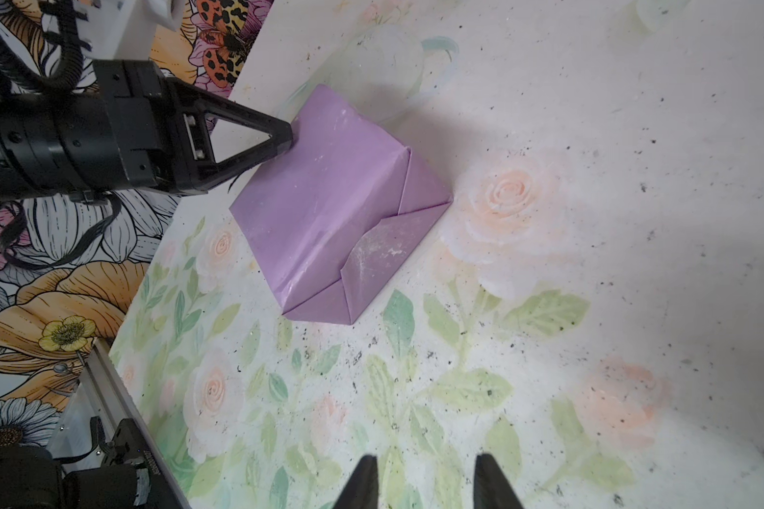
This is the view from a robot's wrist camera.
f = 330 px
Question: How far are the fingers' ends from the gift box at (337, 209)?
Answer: 0.17 metres

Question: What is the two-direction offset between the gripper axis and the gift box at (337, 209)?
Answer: 0.06 metres to the left, then 0.03 metres up

